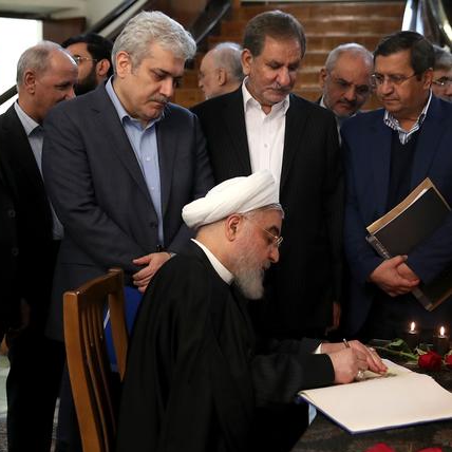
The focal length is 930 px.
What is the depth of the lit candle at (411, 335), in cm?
267.2
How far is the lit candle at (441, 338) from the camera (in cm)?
258.6
